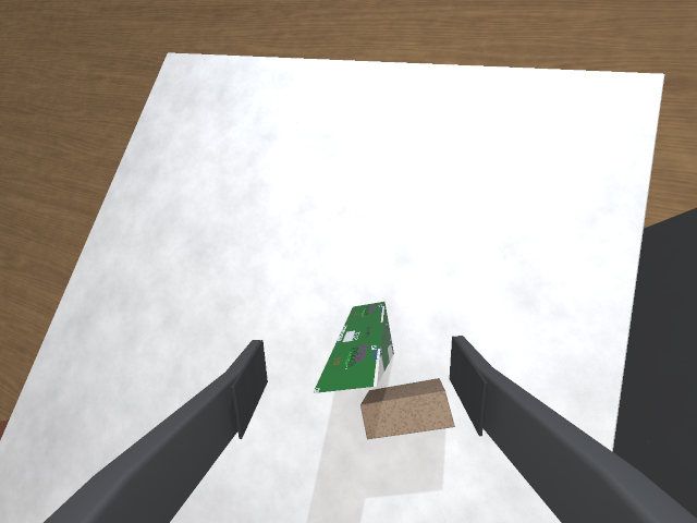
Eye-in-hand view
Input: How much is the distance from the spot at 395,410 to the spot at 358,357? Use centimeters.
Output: 9.1 centimeters
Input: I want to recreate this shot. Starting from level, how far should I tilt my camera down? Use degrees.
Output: 73°
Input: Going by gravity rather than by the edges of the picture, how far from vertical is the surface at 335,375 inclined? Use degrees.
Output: 20°
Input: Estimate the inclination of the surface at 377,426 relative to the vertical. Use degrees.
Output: 90°
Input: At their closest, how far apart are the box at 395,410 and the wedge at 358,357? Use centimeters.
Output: 3.4 centimeters
